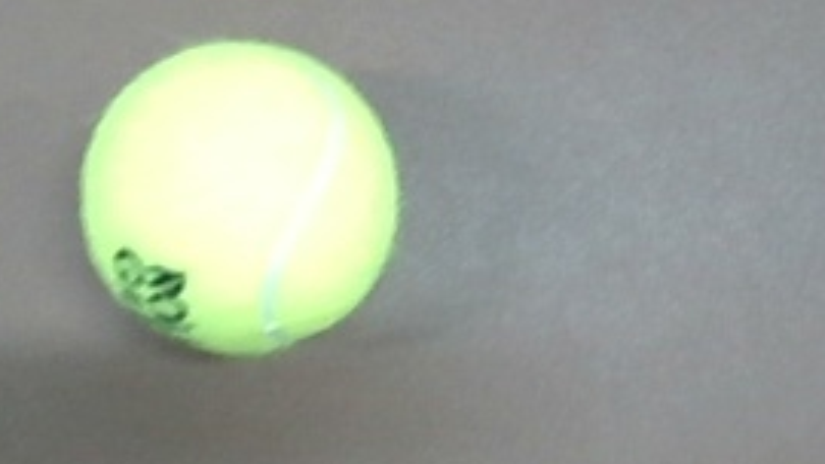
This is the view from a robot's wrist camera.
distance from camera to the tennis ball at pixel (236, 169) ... 0.232 m
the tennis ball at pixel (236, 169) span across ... 0.064 m
